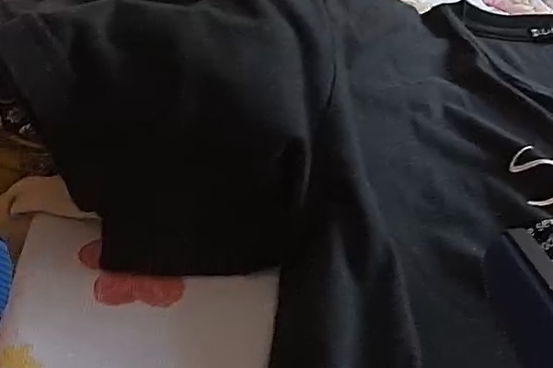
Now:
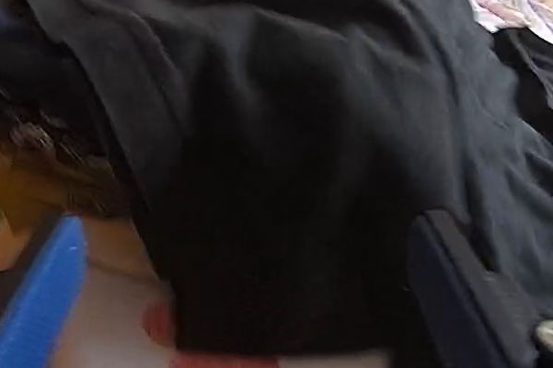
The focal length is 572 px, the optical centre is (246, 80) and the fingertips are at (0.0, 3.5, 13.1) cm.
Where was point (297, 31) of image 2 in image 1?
[147, 8]
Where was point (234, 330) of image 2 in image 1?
[141, 252]
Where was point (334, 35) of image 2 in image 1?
[178, 7]
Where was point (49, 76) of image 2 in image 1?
out of view
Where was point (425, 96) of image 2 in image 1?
[260, 45]
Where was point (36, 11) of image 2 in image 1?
out of view
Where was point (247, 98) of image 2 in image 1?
[110, 60]
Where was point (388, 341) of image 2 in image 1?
[277, 261]
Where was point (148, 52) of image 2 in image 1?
[38, 34]
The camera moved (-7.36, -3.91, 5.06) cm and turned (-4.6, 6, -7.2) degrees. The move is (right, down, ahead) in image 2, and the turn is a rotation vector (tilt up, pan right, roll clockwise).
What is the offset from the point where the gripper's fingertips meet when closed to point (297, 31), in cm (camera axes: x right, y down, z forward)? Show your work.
Same point in image 1: (147, 8)
Lens distortion: small
Corrected for the turn = (147, 8) rotated by (4.6, -6, 7.2) degrees = (95, -58)
Parallax in x = 95 - 297 = -202 px
Pixels from centre = 95 - 246 = -151 px
Depth = (focal length * move right - pixels from centre * move ahead) / parallax = (572 * (-7.36) - (-151) * 5.06) / (-202) = (-4209.92 - (-764.06)) / (-202) = -3445.86 / (-202) = 17.1 cm
Right of the camera = (x - centre x) * depth / focal length = (297 - 246) * 17.1 / 572 = 1.5 cm
Down from the camera = (y - centre y) * depth / focal length = (31 - 80) * 17.1 / 572 = -1.5 cm
Offset = (right, down, depth) - fingertips = (1.5, -1.5, 17.1) - (0.0, 3.5, 13.1) = (1.5, -5.0, 4.0) cm
Between the fingers? no
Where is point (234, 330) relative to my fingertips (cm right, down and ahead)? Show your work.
Same point in image 1: (141, 252)
Lens distortion: large, but it mostly cancels out here
Corrected for the turn = (141, 252) rotated by (4.6, -6, 7.2) degrees = (62, 189)
Parallax in x = 62 - 234 = -172 px
Pixels from centre = 62 - 246 = -184 px
Depth = (focal length * move right - pixels from centre * move ahead) / parallax = (572 * (-7.36) - (-184) * 5.06) / (-172) = (-4209.92 - (-931.04)) / (-172) = -3278.88 / (-172) = 19.1 cm
Right of the camera ≈ -0.5 cm
Down from the camera ≈ 9.0 cm
Offset = (right, down, depth) - fingertips = (-0.5, 9.0, 19.1) - (0.0, 3.5, 13.1) = (-0.5, 5.5, 6.0) cm
Between the fingers? no
